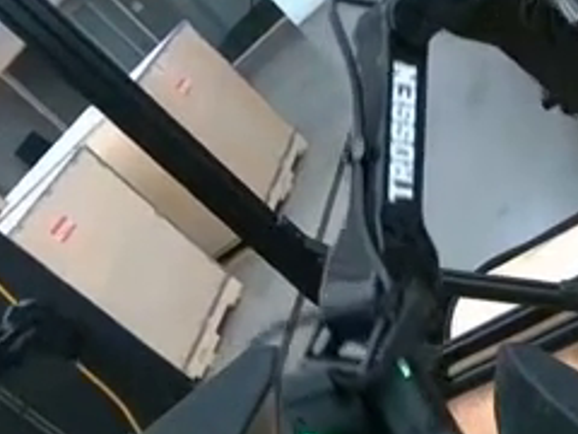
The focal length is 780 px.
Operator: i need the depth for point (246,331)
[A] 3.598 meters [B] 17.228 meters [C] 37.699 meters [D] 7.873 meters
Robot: [A]
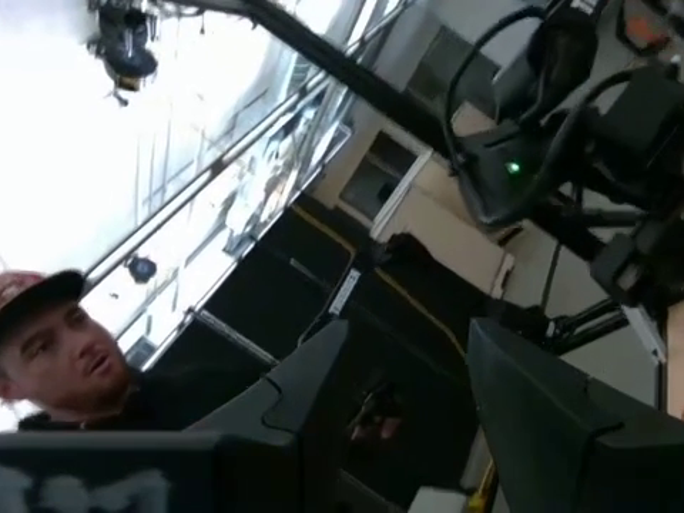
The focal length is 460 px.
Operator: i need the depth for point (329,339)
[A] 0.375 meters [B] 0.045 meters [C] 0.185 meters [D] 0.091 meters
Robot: [D]
